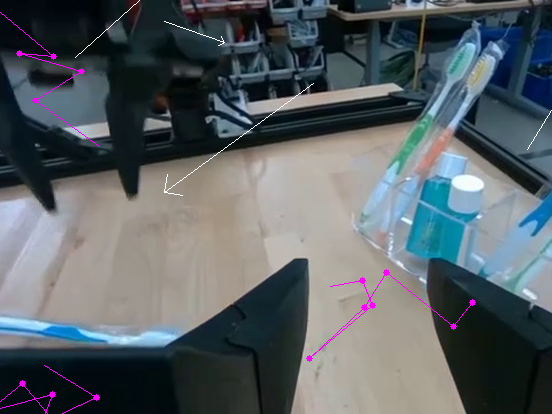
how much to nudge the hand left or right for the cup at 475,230 96 mm right
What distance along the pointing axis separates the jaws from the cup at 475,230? 156 mm
